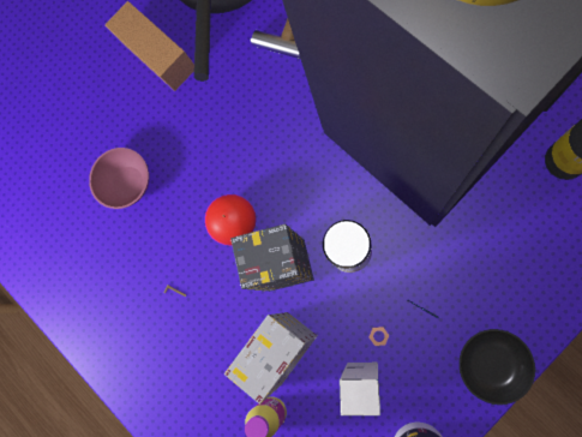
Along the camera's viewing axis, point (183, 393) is 0.920 meters out.
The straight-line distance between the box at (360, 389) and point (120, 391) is 0.429 meters.
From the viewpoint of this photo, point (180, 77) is 0.970 meters away.
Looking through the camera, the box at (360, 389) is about 0.693 meters away.
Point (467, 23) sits 0.367 meters from the camera.
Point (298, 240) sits 0.828 meters from the camera.
